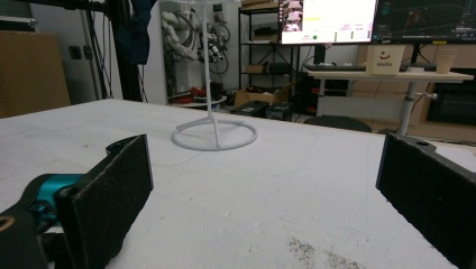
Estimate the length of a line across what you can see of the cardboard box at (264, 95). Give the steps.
Real size ≈ 64.1 cm
Endpoints: (235, 98), (289, 93)
Size in the image = √((289 − 235)² + (98 − 93)²) = 54 px
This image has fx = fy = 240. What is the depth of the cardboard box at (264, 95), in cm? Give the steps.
Depth = focal length × real size / size in the image = 240 × 64.1 / 54 = 284.9 cm
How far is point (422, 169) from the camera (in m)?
0.073
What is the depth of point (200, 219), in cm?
20.7
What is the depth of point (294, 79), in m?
3.137
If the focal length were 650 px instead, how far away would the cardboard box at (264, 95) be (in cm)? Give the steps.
Depth = focal length × real size / size in the image = 650 × 64.1 / 54 = 771.6 cm
